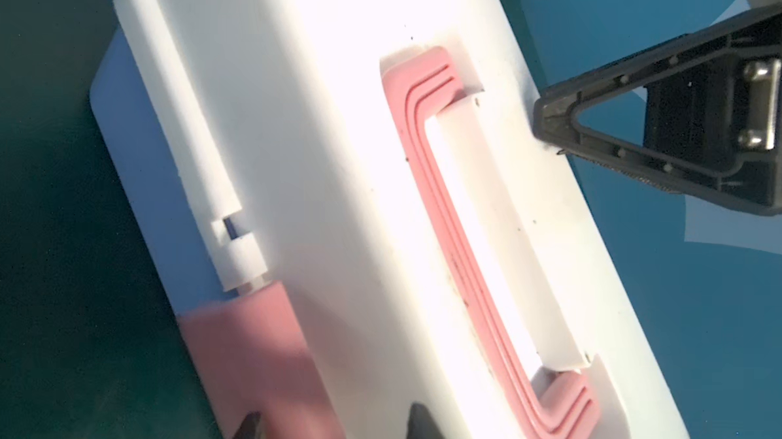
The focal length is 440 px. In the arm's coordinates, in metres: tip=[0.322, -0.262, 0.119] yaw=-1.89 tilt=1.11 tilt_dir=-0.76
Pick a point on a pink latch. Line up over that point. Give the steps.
Pink latch: pixel (255, 372)
Going straight down, the gripper lands at: (148, 417)
Gap right in the picture ≈ 0.000 m
Gap up in the picture ≈ 0.009 m
Picture right, in the arm's axes = (cos(yaw), sin(yaw)) = (cos(-1.89), sin(-1.89)) = (-0.314, -0.949)
Picture up, in the arm's axes = (-sin(yaw), cos(yaw)) = (0.949, -0.314)
Move = gap right × picture right + gap up × picture up = 0.000 × (-0.314, -0.949) + 0.009 × (0.949, -0.314) = (0.009, -0.003) m
New position = tip + move = (0.322, -0.262) + (0.009, -0.003) = (0.331, -0.265) m
Distance to move = √(0.009² + (-0.003)²) = 0.009 m
Lined up already (within 0.02 m)? 0.009 < 0.02, so yes
